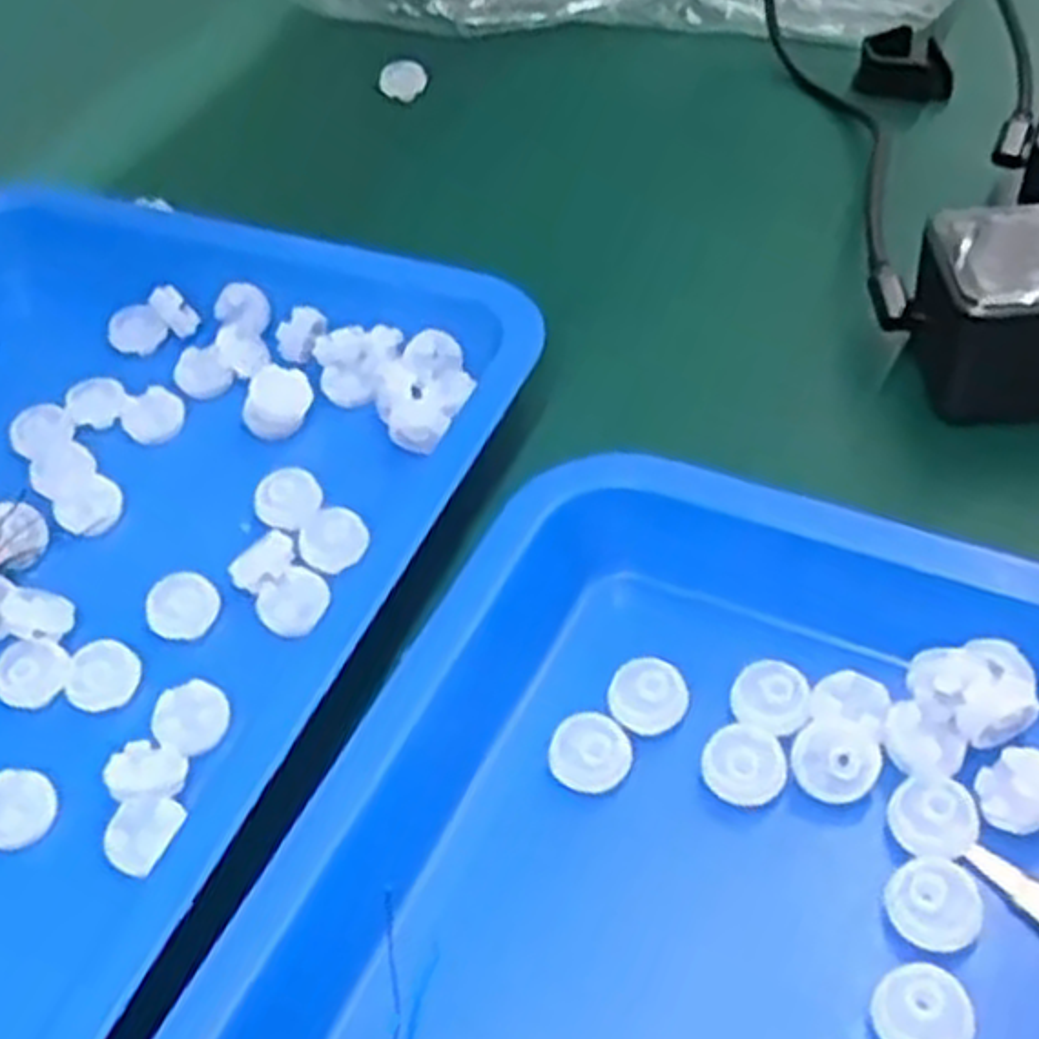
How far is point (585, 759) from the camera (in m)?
0.345
